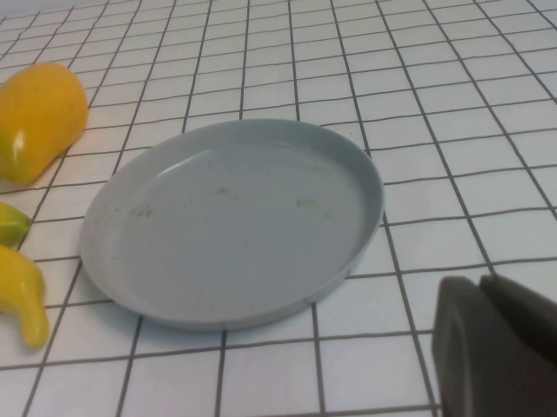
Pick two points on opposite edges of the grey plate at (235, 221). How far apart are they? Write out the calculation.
True span ≈ 19.7 cm
Opposite edges: (79, 247), (384, 203)
Span in the image = √((384 − 79)² + (247 − 203)²) = 308 px
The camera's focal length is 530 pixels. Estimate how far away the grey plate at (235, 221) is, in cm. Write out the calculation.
Distance = focal length × true span ÷ span in the image = 530 × 19.7 ÷ 308 = 33.9 cm
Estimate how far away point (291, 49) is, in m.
0.583
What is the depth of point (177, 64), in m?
0.593
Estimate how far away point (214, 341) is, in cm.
29.9
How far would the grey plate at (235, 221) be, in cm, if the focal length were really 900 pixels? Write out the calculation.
Distance = focal length × true span ÷ span in the image = 900 × 19.7 ÷ 308 = 57.6 cm
